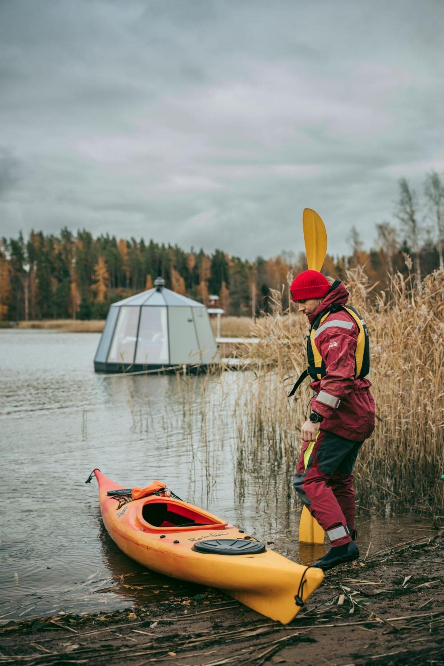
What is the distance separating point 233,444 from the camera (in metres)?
8.67

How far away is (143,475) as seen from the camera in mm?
7035

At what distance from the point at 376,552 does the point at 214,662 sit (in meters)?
1.98

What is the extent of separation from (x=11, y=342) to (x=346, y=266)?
3226 cm

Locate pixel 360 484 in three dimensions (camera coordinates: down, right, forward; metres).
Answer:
(1.29, 1.18, 5.62)

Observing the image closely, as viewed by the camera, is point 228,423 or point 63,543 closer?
point 63,543

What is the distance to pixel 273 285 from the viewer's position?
878cm

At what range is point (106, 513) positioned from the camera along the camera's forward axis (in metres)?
5.00

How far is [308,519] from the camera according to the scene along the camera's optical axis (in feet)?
14.5

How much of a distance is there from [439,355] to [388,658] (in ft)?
10.9

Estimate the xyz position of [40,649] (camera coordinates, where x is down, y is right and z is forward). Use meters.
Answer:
(1.40, -0.80, 2.91)

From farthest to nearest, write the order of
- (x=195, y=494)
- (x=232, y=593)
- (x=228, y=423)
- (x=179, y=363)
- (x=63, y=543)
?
1. (x=179, y=363)
2. (x=228, y=423)
3. (x=195, y=494)
4. (x=63, y=543)
5. (x=232, y=593)

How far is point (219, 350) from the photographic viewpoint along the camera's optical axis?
6996 millimetres

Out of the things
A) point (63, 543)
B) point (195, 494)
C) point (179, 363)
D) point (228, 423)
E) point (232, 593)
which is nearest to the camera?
point (232, 593)

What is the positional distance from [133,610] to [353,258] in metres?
46.6

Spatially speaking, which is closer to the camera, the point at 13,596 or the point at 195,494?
the point at 13,596

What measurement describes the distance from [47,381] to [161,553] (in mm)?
13155

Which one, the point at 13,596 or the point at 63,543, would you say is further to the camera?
the point at 63,543

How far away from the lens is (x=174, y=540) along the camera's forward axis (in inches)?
155

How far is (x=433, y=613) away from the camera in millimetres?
3020

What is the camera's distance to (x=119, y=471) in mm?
7215

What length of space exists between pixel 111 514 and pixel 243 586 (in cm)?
182

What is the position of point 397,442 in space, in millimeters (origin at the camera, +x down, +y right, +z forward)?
(933, 1493, 5598)
